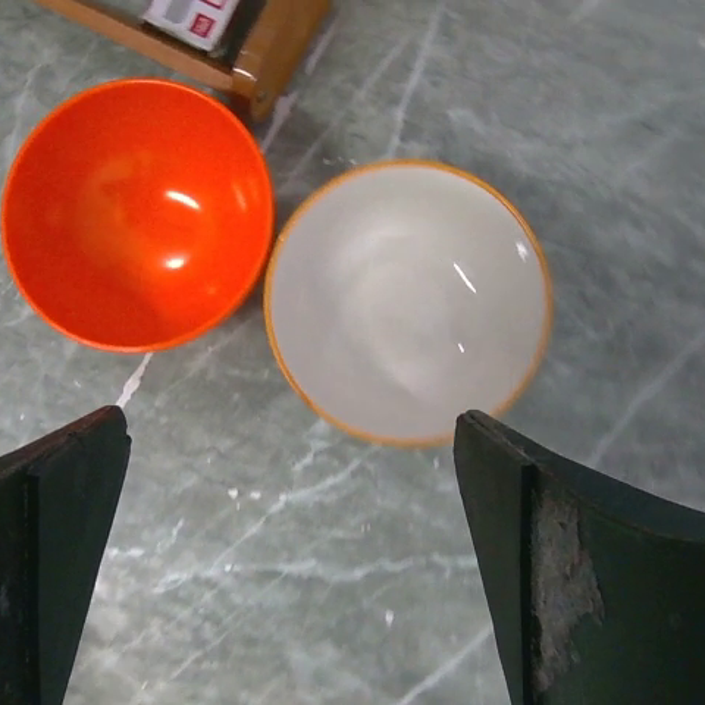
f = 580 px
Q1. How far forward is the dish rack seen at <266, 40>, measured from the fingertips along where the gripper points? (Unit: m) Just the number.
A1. 0.179

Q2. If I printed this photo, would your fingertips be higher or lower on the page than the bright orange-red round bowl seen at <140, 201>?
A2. Lower.

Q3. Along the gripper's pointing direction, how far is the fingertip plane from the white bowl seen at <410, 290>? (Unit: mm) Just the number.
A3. 101

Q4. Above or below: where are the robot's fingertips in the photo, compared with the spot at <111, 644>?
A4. Above.

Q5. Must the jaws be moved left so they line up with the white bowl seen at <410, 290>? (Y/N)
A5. N.

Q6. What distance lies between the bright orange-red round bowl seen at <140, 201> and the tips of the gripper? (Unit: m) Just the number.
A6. 0.160

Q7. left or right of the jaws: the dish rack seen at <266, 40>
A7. left

